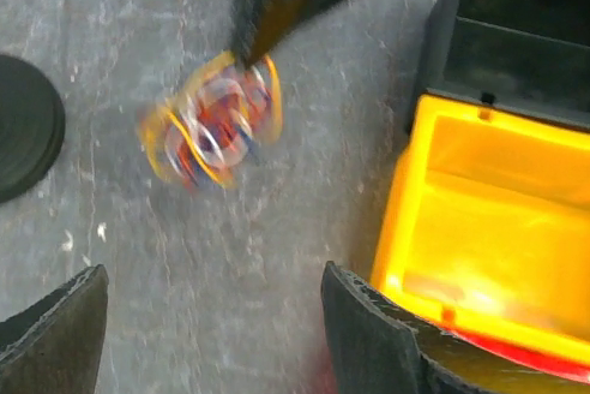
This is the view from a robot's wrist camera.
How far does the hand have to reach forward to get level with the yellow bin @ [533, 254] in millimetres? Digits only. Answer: 113
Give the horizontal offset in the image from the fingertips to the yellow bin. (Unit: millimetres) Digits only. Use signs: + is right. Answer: 206
